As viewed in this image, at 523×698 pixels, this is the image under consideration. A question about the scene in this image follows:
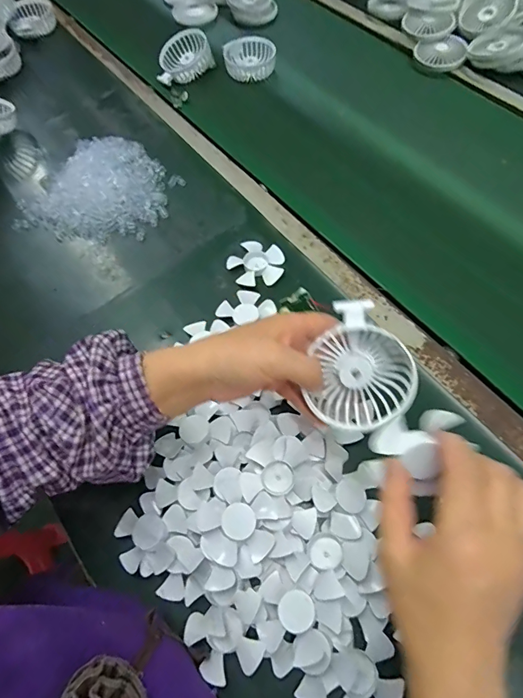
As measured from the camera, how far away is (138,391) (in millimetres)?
324

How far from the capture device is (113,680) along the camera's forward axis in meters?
0.25

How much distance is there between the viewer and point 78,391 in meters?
0.31

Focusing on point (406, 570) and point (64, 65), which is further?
point (64, 65)

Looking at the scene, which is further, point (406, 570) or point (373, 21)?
point (373, 21)

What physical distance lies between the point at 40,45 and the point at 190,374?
3.073 feet

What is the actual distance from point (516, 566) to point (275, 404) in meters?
0.27

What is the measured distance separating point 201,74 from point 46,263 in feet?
1.53

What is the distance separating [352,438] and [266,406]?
0.10 metres

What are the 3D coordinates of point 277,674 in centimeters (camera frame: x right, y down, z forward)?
(1.4, 27.4, 35.1)

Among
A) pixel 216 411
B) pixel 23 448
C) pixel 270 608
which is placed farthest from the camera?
pixel 216 411

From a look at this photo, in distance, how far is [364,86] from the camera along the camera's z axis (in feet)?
2.61

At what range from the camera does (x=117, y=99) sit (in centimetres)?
75.4

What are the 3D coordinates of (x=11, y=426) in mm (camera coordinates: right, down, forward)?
(-194, 60, 323)

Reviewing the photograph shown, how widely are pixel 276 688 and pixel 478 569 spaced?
0.24 m

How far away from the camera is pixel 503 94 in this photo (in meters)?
0.73

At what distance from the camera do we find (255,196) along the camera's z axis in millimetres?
614

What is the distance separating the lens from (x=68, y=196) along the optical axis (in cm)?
61.4

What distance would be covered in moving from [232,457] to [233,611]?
13.4 cm

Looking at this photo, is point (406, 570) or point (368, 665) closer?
point (406, 570)

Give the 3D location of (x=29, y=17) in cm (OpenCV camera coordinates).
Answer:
(-48.8, -69.7, 87.5)

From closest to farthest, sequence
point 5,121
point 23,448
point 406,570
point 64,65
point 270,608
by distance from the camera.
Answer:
point 406,570
point 23,448
point 270,608
point 5,121
point 64,65

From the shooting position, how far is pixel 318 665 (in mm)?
341
